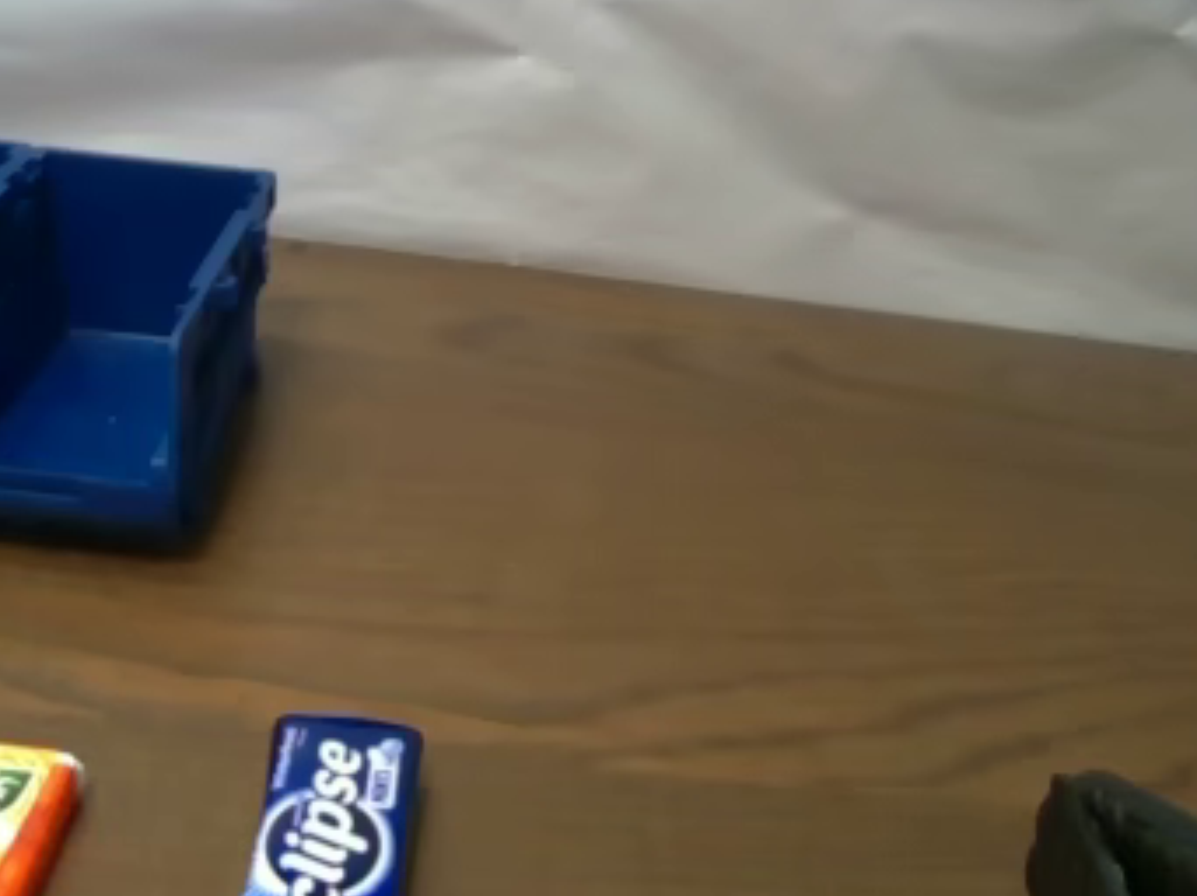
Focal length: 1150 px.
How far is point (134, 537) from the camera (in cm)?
37.5
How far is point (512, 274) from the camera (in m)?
0.619
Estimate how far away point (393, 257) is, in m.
0.616
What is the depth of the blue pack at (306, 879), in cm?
25.6
